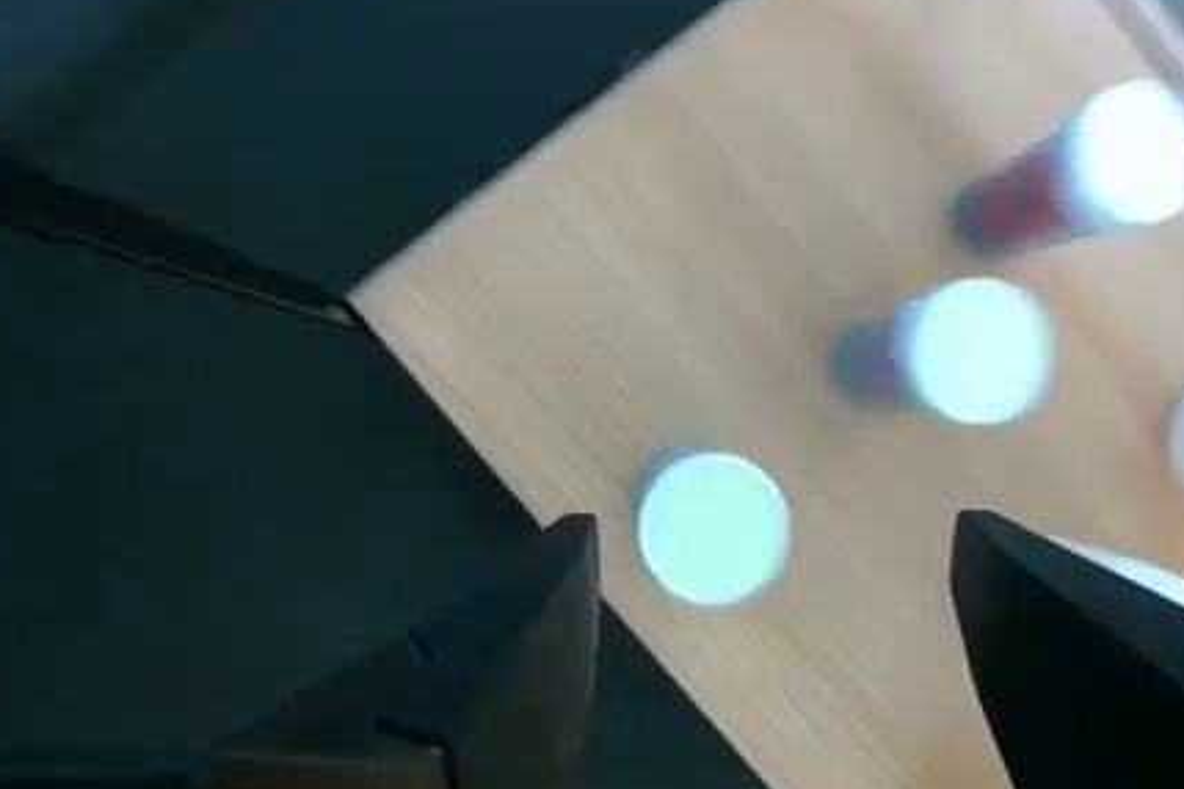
Quick check: width of the white cap at <713, 514>, in centimetres? Digits only. Answer: 2.6
Estimate the distance from the camera to the white cap at <713, 514>. I need it in centimetres. Digits only. Answer: 15.5
